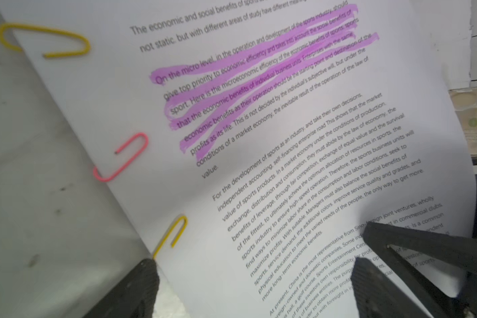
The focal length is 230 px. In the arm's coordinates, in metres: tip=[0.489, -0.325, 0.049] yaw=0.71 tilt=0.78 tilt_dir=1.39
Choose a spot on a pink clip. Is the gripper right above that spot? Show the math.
Pink clip: pixel (140, 134)
Spot straight below the gripper: (218, 244)
Error right in the picture ≈ -0.037 m
Error up in the picture ≈ 0.053 m
Picture right, in the arm's axes = (cos(yaw), sin(yaw)) = (cos(0.71), sin(0.71)) = (0.758, 0.652)
Picture up, in the arm's axes = (-sin(yaw), cos(yaw)) = (-0.652, 0.758)
Move = error right × picture right + error up × picture up = -0.037 × (0.758, 0.652) + 0.053 × (-0.652, 0.758) = (-0.063, 0.016) m
Goal = tip + move = (0.489, -0.325) + (-0.063, 0.016) = (0.426, -0.309) m
Distance to move = √((-0.063)² + 0.016²) = 0.065 m
Lined up (within 0.02 m)? 0.065 ≥ 0.02, so no
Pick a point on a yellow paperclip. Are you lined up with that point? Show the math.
Yellow paperclip: pixel (4, 26)
Spot straight below the gripper: (218, 244)
Error right in the picture ≈ -0.074 m
Error up in the picture ≈ 0.083 m
Picture right, in the arm's axes = (cos(yaw), sin(yaw)) = (cos(0.71), sin(0.71)) = (0.758, 0.652)
Picture up, in the arm's axes = (-sin(yaw), cos(yaw)) = (-0.652, 0.758)
Move = error right × picture right + error up × picture up = -0.074 × (0.758, 0.652) + 0.083 × (-0.652, 0.758) = (-0.110, 0.015) m
Goal = tip + move = (0.489, -0.325) + (-0.110, 0.015) = (0.379, -0.310) m
Distance to move = √((-0.110)² + 0.015²) = 0.111 m
Lined up (within 0.02 m)? 0.111 ≥ 0.02, so no
